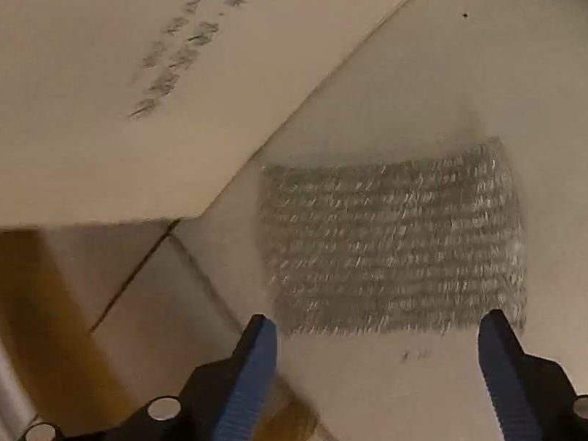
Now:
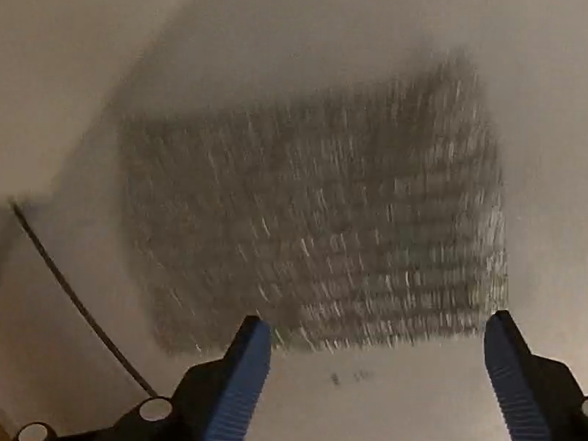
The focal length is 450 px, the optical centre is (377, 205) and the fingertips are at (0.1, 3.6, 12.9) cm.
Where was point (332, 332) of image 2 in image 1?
[407, 320]
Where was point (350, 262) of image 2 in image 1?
[421, 273]
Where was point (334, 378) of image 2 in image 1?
[406, 353]
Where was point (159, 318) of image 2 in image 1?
[283, 309]
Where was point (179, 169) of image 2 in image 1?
[306, 206]
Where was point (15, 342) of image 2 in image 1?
[152, 326]
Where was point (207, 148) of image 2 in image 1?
[327, 192]
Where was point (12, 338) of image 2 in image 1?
[150, 322]
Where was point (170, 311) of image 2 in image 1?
[292, 304]
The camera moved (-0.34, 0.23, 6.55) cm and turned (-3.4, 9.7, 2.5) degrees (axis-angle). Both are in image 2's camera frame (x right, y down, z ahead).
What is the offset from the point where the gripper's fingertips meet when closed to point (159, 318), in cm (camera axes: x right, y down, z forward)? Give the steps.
Same point in image 1: (283, 309)
Lens distortion: too large to triangulate
Depth by eye ≈ 14.0 cm
Right of the camera ≈ -7.6 cm
Down from the camera ≈ 3.9 cm
From the fingertips = (right, down, depth) − fingertips = (-7.6, 3.9, 14.0) − (0.1, 3.6, 12.9) = (-7.7, 0.3, 1.1) cm
Between the fingers? no
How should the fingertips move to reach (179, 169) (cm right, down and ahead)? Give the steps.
Same point in image 1: (306, 206)
Lens distortion: too large to triangulate
Depth by eye ≈ 13.7 cm
Right of the camera ≈ -6.5 cm
Down from the camera ≈ -1.2 cm
From the fingertips = (right, down, depth) − fingertips = (-6.5, -1.2, 13.7) − (0.1, 3.6, 12.9) = (-6.6, -4.8, 0.8) cm
Between the fingers? no
